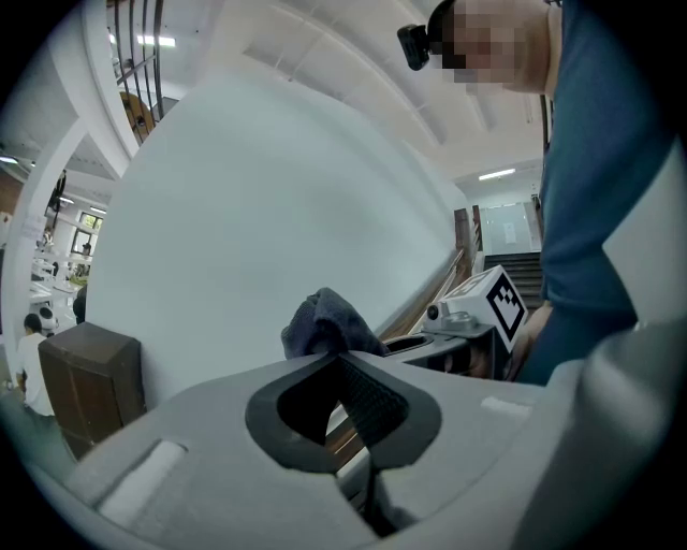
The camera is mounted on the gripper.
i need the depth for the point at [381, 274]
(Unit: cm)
64.0 centimeters.
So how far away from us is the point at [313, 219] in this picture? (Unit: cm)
44.5 centimeters.
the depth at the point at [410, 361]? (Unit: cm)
11.3 centimeters.
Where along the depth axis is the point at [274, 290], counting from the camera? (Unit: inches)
14.6 inches.
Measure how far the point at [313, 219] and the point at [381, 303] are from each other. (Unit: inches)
16.2 inches.
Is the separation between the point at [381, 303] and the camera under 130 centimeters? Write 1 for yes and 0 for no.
1
